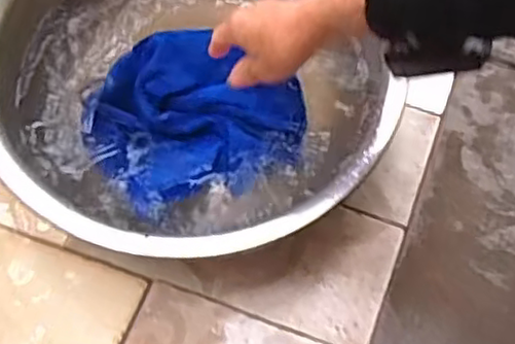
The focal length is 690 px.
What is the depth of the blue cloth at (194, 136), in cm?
63.6
